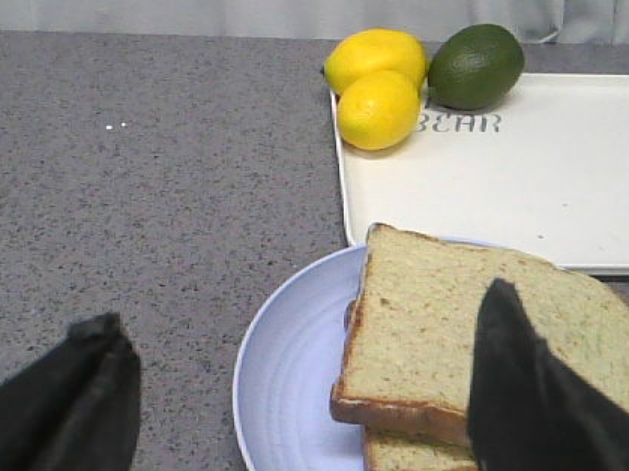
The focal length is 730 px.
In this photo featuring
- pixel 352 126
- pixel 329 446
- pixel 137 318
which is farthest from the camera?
pixel 352 126

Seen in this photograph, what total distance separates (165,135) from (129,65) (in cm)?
13.1

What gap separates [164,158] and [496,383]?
1.561 ft

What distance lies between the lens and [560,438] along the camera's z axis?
0.089 metres

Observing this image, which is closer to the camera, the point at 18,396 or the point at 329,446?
the point at 18,396

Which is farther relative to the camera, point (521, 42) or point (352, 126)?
point (521, 42)

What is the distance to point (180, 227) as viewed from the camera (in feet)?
1.611

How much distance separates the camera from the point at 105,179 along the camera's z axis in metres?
0.532

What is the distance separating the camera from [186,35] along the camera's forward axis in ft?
2.396

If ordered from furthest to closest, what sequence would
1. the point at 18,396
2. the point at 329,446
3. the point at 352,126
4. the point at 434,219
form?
1. the point at 352,126
2. the point at 434,219
3. the point at 329,446
4. the point at 18,396

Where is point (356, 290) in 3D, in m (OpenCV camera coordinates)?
(0.024, 0.032, 0.428)

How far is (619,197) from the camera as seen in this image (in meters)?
0.533

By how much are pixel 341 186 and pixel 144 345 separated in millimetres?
180

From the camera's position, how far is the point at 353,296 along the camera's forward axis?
0.427 metres

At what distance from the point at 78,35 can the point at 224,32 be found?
141 millimetres

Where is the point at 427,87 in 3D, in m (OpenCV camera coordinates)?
(0.099, -0.130, 0.640)

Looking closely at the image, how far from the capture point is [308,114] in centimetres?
61.7

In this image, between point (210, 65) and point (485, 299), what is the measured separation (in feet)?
1.972

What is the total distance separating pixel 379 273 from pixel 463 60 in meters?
0.287

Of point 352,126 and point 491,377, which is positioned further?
point 352,126

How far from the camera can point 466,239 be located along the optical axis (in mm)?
465

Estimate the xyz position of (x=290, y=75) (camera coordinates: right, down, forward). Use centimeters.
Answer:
(-2.2, -14.7, 67.3)

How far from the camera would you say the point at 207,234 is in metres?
0.487
